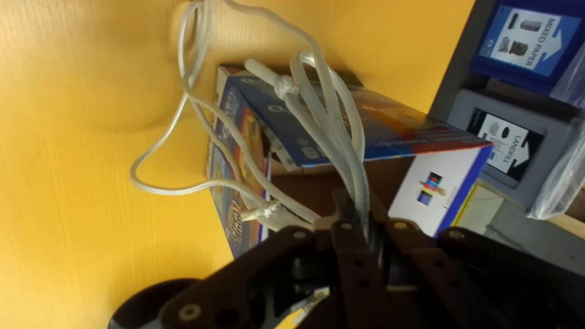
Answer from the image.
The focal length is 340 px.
Seen from the camera, point [327, 50] lies at a depth of 46.4 centimetres.
Of point [39, 283] and point [427, 87], the camera is closer to point [39, 283].
In the comparison between point [364, 29] and point [83, 172], the closer to the camera is point [83, 172].
Looking through the camera, point [349, 171] is about 15.7 centimetres away.
In this image, the depth of point [369, 81] is roughly 51.9 centimetres.
The direct distance between point [369, 81] and point [364, 29] works out to 8.0 centimetres.
